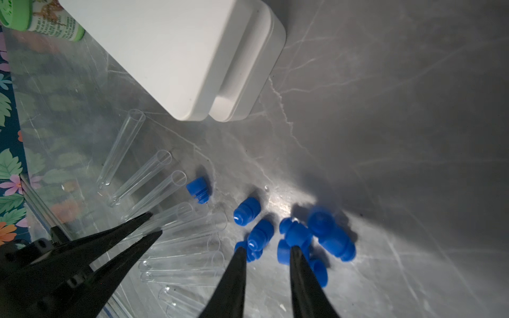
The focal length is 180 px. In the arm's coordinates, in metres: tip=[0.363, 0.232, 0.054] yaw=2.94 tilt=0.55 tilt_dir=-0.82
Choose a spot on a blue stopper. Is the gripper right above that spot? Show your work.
Blue stopper: at (248, 210)
Spot straight below the gripper: (286, 224)
Gap right in the image ~ -0.027 m
Gap up in the image ~ 0.007 m
Image right, in the arm's axes = (cos(yaw), sin(yaw)) = (cos(2.94), sin(2.94)) = (-0.980, 0.200)
Image up, in the arm's axes = (-sin(yaw), cos(yaw)) = (-0.200, -0.980)
Move = gap right * image right + gap up * image up = -0.027 * (-0.980, 0.200) + 0.007 * (-0.200, -0.980) = (0.025, -0.012) m
Target = tip + move = (0.363, 0.232) + (0.025, -0.012) = (0.388, 0.220) m
Length of the move = sqrt(0.025**2 + (-0.012)**2) = 0.028 m
Lined up (within 0.02 m)? 0.028 >= 0.02, so no
